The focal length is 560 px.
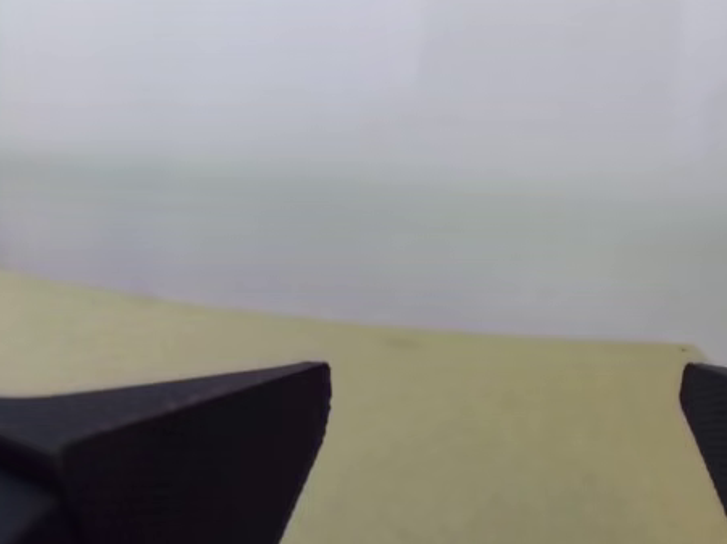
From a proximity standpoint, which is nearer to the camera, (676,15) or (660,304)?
(676,15)

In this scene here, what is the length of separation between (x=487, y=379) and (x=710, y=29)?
47.1 centimetres

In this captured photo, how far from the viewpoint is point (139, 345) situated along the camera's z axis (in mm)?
493

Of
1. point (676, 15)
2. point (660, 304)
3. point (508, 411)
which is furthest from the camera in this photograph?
point (660, 304)

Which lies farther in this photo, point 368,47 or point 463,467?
point 368,47

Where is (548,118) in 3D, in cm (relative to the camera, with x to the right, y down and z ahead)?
(19.9, -17.0, 56.8)

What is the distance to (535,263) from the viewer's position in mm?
614

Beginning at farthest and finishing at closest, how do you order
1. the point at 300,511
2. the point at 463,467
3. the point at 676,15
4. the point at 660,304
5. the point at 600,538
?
1. the point at 660,304
2. the point at 676,15
3. the point at 463,467
4. the point at 300,511
5. the point at 600,538

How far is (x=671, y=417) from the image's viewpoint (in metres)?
0.38

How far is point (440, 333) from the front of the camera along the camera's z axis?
55.6cm

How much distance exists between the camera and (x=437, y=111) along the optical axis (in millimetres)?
589

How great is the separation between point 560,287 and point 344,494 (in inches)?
16.11

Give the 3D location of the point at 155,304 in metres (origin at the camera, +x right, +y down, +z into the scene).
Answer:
(-0.239, 0.039, 0.598)

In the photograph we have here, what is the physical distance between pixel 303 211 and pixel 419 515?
42.4 centimetres

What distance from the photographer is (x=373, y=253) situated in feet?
2.12

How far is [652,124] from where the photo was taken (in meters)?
0.55

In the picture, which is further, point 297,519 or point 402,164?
point 402,164

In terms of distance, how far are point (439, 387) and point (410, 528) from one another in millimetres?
176

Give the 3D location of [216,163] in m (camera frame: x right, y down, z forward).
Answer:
(-0.184, -0.127, 0.654)

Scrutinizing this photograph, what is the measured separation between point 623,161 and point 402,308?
309 mm

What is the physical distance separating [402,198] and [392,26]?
0.20m

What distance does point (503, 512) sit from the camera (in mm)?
287

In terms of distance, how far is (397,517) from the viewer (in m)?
0.29
